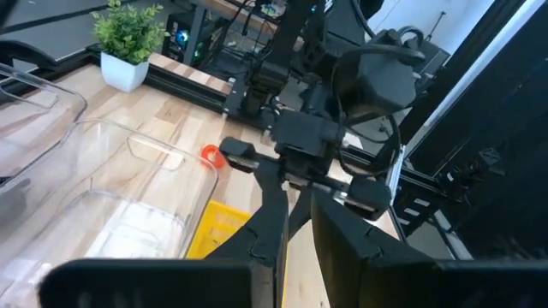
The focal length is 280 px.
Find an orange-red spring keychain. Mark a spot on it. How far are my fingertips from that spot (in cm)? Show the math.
Where the fingertips would meet: at (301, 205), depth ~ 11.0 cm
Orange-red spring keychain: at (211, 154), depth ~ 52.3 cm
Forward = object depth - fingertip depth = 52.3 - 11.0 = 41.3 cm
Right of the fingertips ~ -13.1 cm
Down from the fingertips ~ -2.4 cm
Distance = sqrt(forward**2 + right**2 + down**2) = sqrt(41.3**2 + (-13.1)**2 + (-2.4)**2) = 43.4 cm
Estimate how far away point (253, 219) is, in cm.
7.9
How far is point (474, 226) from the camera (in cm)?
215.2
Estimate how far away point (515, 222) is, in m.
1.864
